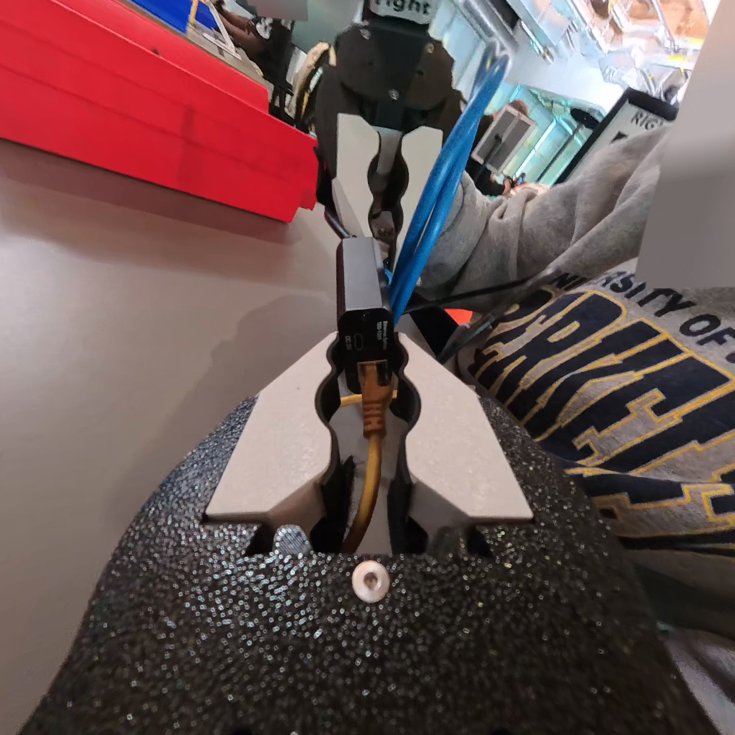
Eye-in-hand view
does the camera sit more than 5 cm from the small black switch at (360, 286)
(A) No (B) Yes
(B) Yes
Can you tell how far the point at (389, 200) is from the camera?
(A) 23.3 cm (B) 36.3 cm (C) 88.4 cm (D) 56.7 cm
(A) 23.3 cm
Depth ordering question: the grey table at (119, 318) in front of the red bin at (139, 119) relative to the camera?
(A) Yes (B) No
(A) Yes
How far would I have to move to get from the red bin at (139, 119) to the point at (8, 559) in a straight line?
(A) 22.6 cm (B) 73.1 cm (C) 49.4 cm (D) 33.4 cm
(D) 33.4 cm
